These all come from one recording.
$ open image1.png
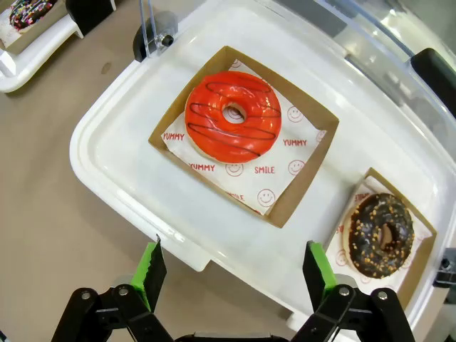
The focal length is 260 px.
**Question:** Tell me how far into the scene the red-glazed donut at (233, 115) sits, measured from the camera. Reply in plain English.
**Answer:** Somewhere near 244 mm.

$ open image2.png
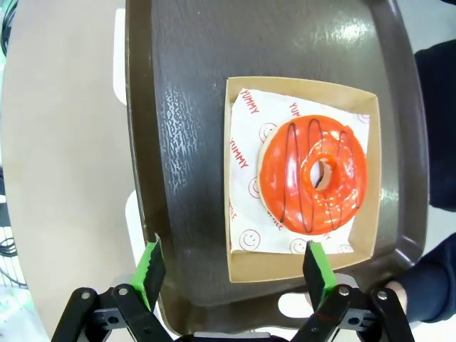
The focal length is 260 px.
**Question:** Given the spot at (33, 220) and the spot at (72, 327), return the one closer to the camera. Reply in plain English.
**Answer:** That's the spot at (72, 327).

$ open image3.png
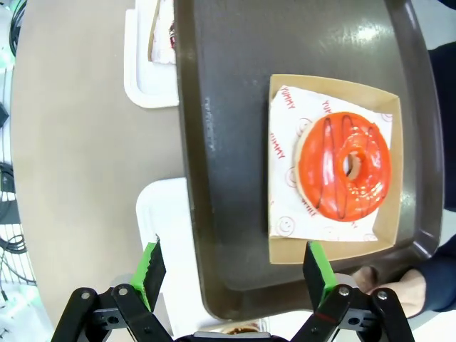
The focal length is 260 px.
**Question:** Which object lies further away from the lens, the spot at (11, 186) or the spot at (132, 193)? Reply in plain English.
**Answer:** The spot at (11, 186) is the farther one.

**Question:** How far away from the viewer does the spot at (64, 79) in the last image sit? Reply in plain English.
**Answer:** It's about 361 mm away.

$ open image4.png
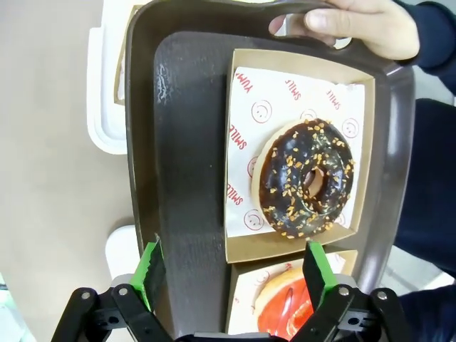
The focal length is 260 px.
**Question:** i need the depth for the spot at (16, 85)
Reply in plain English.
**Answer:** It's 275 mm away.

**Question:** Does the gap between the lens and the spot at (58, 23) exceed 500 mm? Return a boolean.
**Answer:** false

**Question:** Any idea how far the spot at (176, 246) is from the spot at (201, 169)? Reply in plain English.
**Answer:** 63 mm or so.

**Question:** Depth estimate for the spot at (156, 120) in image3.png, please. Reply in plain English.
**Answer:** About 390 mm from the camera.

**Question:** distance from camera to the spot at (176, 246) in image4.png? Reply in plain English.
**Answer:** The depth is 193 mm.

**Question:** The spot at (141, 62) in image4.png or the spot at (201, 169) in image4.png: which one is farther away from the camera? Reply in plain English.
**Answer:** The spot at (201, 169) in image4.png, it's more distant.

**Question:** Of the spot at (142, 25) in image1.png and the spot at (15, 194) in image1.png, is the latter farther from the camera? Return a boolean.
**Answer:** true

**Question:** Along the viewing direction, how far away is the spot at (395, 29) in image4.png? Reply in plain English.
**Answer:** Its depth is about 144 mm.

